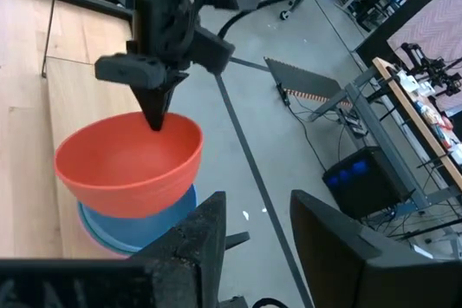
1. I want to point straight at the blue bowl at x=123, y=234. In my camera view, up or down?
Camera frame says down.
2. Relative to my gripper, is the orange bowl at x=127, y=165 on the left or the right?
The orange bowl at x=127, y=165? left.
3. left or right of the jaws: the blue bowl at x=123, y=234
I'm going with left.
